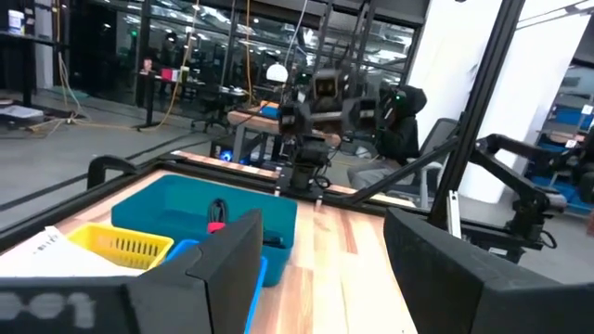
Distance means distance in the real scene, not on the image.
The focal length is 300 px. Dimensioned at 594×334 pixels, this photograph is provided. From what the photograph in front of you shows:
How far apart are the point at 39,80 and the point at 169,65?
1.711 m

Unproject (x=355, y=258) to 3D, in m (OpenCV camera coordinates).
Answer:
(0.102, 0.161, 0.547)

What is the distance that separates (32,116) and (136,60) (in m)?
1.452

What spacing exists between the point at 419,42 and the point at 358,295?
3.858m

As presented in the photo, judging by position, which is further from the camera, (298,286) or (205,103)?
(205,103)

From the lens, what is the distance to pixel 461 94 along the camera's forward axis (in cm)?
363.4

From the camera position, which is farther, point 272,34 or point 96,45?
point 96,45

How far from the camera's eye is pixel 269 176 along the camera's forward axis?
837 mm

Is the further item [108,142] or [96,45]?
[96,45]

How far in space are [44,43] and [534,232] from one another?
4.699m

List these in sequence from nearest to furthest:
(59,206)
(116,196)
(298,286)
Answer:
(298,286)
(59,206)
(116,196)

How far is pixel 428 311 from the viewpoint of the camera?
0.258 feet

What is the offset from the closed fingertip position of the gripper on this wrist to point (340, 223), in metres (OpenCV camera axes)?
(0.083, 0.102, 0.576)

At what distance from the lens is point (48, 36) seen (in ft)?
11.212

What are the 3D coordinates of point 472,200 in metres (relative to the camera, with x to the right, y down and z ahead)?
(2.723, 0.486, 4.682)

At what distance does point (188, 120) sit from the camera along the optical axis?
4862 mm

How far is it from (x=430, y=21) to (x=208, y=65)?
2850 millimetres

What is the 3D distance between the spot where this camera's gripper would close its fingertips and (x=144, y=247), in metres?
0.343

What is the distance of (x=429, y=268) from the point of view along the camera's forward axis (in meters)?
0.077

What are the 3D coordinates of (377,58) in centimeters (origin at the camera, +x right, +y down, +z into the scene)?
(98.3, -139.5, 376.9)

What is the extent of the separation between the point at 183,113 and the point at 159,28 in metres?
1.259

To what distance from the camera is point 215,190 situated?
0.567 meters

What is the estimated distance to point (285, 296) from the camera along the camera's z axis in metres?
0.410

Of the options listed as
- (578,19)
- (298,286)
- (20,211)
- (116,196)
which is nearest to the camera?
(298,286)

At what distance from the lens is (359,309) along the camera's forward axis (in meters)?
0.417

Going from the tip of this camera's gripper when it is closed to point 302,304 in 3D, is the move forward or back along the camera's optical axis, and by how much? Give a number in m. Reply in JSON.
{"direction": "forward", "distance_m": 0.291}

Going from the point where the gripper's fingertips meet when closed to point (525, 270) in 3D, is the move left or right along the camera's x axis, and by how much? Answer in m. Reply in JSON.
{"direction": "right", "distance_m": 0.038}
